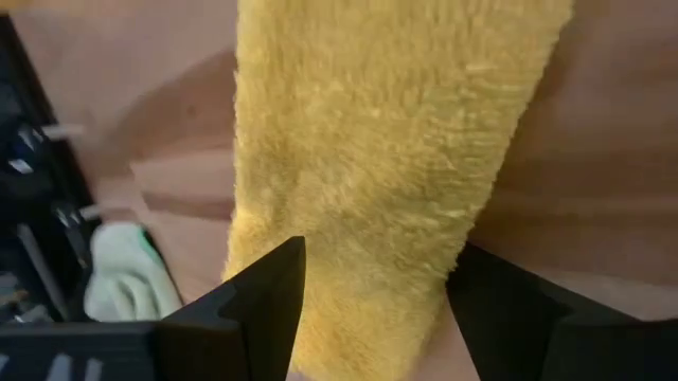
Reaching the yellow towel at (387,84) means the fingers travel 0.0 cm right, 5.1 cm up and 0.2 cm back.
